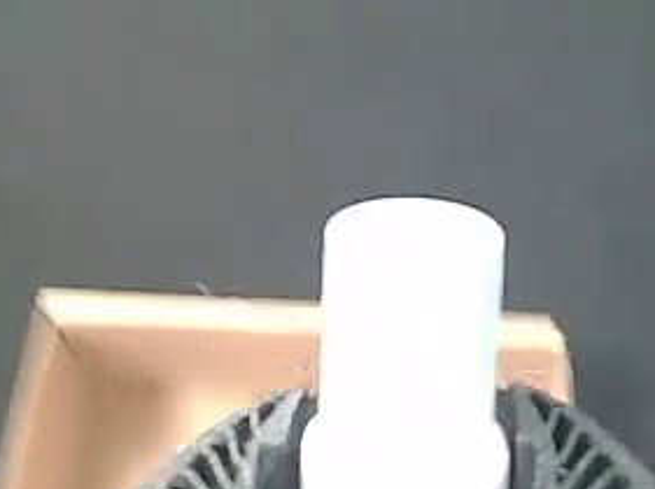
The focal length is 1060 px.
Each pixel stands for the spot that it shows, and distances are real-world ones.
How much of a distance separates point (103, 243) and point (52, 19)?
0.102 meters

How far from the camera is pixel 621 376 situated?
0.349 m

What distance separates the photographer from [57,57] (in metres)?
0.425

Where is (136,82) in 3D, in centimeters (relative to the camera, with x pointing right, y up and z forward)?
(-7.2, 6.2, 41.8)

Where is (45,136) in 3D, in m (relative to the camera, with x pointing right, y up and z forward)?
(-0.103, 0.040, 0.409)

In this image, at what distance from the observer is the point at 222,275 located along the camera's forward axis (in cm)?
37.9

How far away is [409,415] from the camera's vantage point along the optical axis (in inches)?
4.43

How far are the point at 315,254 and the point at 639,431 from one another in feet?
0.421

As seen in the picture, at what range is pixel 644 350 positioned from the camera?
35.2 cm

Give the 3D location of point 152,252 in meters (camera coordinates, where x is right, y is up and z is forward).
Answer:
(-0.061, -0.003, 0.385)

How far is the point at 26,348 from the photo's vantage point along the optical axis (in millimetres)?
373

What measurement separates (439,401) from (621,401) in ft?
0.822

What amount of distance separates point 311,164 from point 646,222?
12.6cm

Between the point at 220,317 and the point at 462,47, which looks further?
the point at 462,47

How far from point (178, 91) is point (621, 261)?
180 millimetres

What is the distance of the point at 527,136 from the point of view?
0.393m

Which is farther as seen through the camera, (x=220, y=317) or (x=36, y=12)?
(x=36, y=12)

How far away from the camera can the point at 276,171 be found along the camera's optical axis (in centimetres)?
39.7

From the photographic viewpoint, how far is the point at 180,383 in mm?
347

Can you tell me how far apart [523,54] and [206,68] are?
12.3cm
